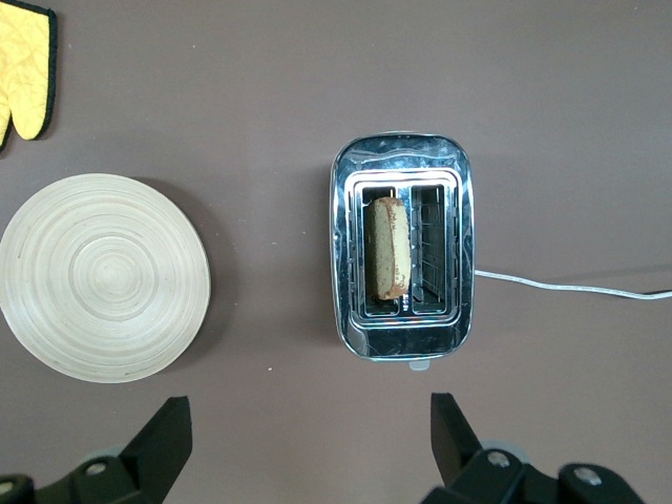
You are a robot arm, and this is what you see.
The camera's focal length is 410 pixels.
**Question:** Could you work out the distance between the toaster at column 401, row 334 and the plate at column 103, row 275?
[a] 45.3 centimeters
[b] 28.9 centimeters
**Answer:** [a] 45.3 centimeters

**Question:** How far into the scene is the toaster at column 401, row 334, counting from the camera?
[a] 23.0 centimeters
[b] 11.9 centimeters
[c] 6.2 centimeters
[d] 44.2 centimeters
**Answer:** [d] 44.2 centimeters

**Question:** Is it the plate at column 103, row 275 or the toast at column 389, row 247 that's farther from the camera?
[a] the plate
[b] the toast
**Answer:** [a] the plate

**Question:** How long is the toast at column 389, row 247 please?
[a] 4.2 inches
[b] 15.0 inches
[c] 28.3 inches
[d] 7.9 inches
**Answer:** [a] 4.2 inches

